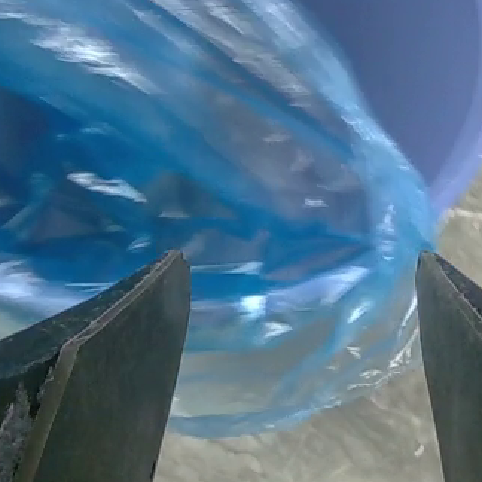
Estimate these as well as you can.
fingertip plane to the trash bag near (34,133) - 10.4 centimeters
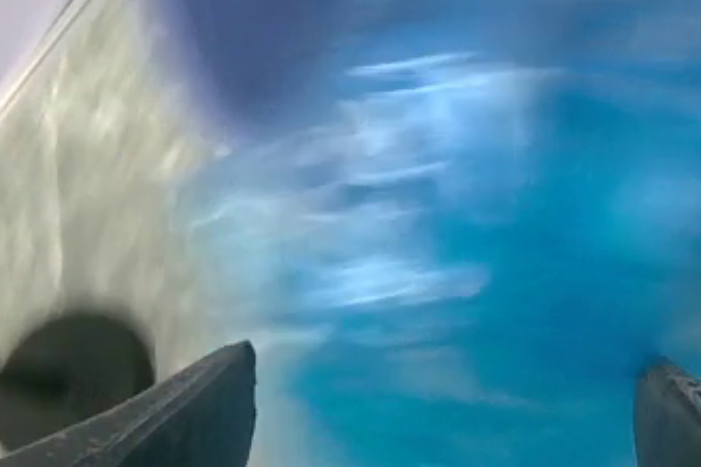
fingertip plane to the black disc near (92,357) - 19.3 centimeters
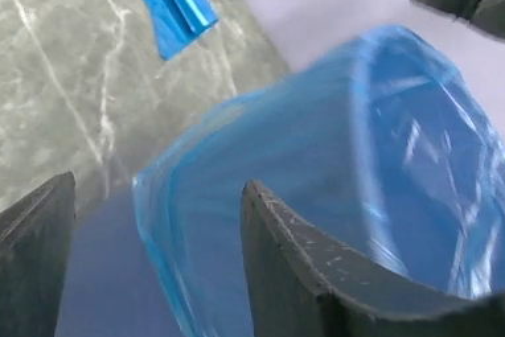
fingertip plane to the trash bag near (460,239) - 7.1 centimeters
